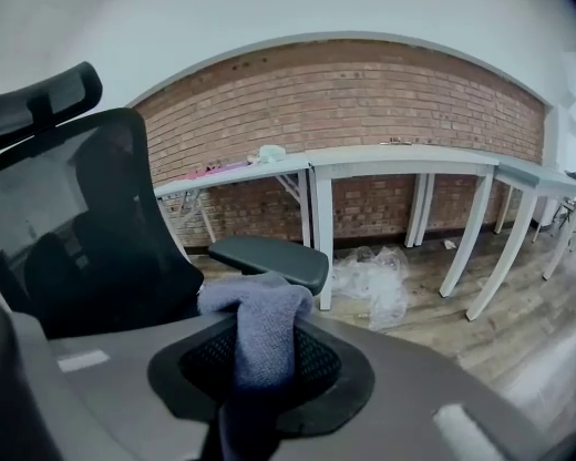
Input: which is nearer, the spot at pixel (x=202, y=212) or the spot at pixel (x=384, y=242)
Output: spot at pixel (x=202, y=212)
Input: What's the depth to the spot at pixel (x=126, y=241) in m? No need to be exact. Just the number.
Output: 0.27
Input: Which is closer to the camera if you compare the spot at pixel (x=150, y=197) and the brick wall at (x=351, y=104)?
Output: spot at pixel (x=150, y=197)
Input: Do you have the blue-grey cloth in sight?
Output: yep
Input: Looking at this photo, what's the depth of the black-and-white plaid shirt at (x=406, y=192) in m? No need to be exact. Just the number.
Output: not in view
